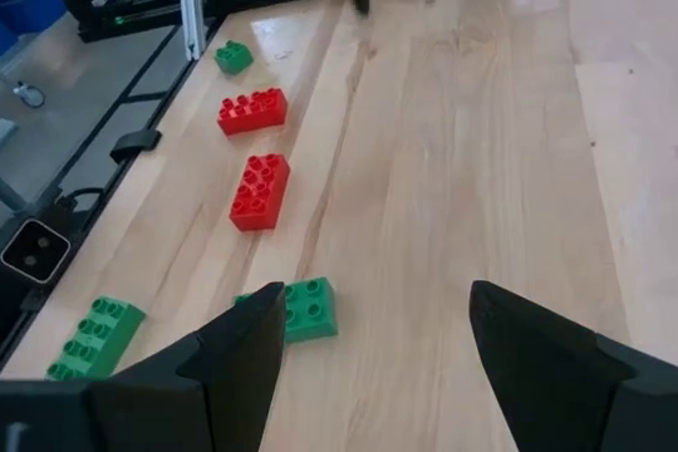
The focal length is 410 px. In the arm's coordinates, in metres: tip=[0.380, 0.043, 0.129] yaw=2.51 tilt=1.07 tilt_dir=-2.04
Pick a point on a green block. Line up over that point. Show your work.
Green block: at (304, 308)
Going straight down, the gripper lands at: (428, 421)
Offset right in the picture ≈ -0.063 m
Offset up in the picture ≈ 0.064 m
Picture right, in the arm's axes = (cos(yaw), sin(yaw)) = (cos(2.51), sin(2.51)) = (-0.807, 0.590)
Picture up, in the arm's axes = (-sin(yaw), cos(yaw)) = (-0.590, -0.807)
Move = offset right * picture right + offset up * picture up = -0.063 * (-0.807, 0.590) + 0.064 * (-0.590, -0.807) = (0.013, -0.089) m
Goal = tip + move = (0.380, 0.043) + (0.013, -0.089) = (0.393, -0.046) m
Distance to move = sqrt(0.013^2 + (-0.089)^2) = 0.090 m
Already lined up (within 0.02 m)? 0.090 >= 0.02, so no
